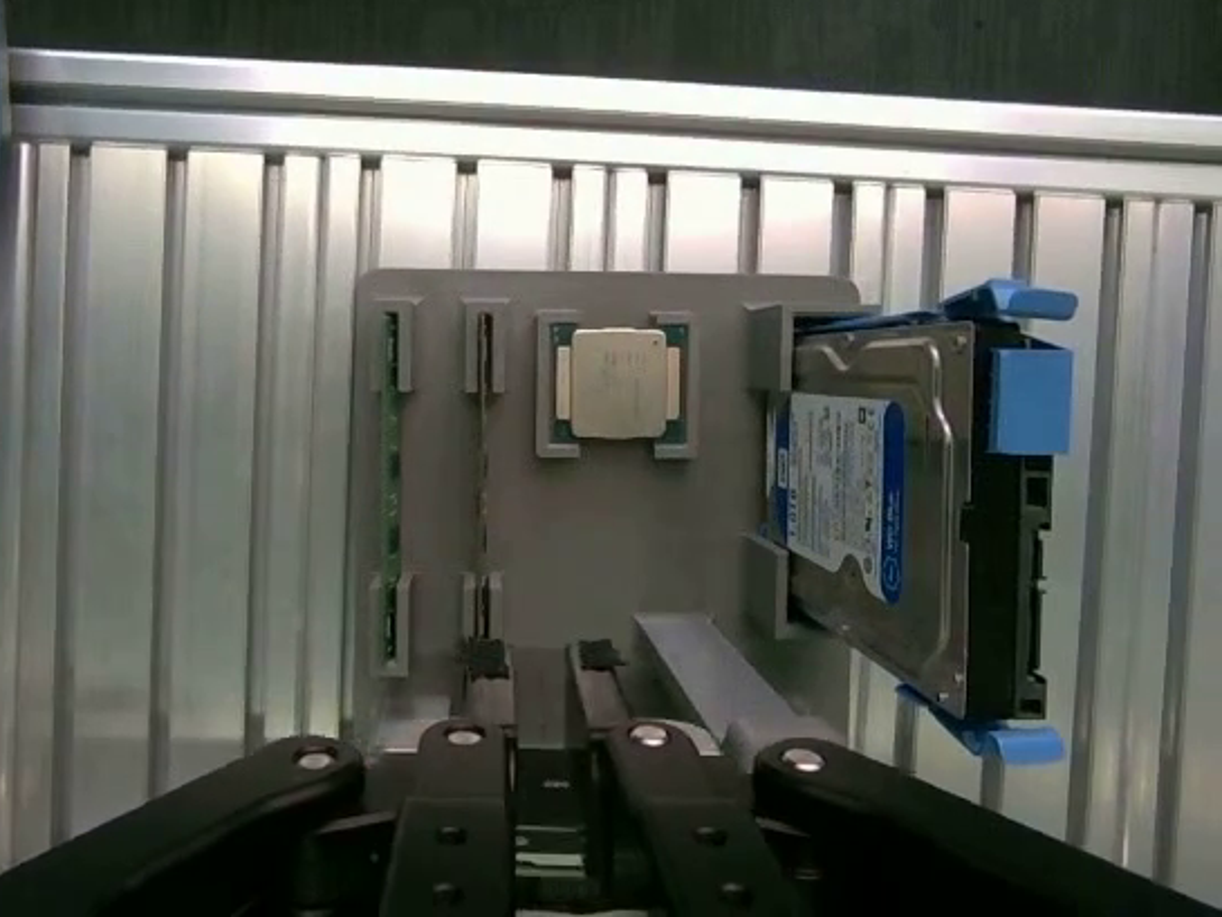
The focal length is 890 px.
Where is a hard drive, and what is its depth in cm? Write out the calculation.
Position in the image: (904, 523)
Endpoints: (910, 323), (910, 684)
Apparent size = 684 - 323 = 361 px
Physical size ≈ 10.1 cm
Depth = focal length · physical size / apparent size = 890 · 10.1 / 361 = 24.9 cm
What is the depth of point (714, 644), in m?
0.34
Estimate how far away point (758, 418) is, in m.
0.37
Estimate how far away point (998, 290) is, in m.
0.21
